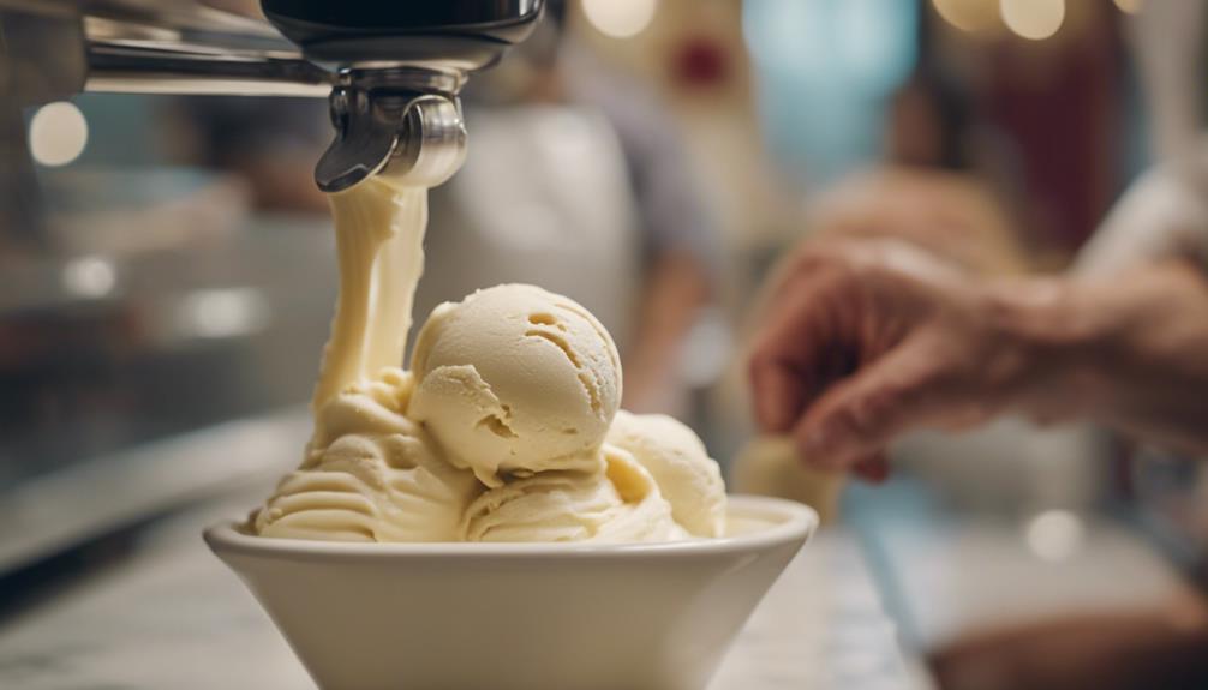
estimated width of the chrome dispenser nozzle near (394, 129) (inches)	1.4
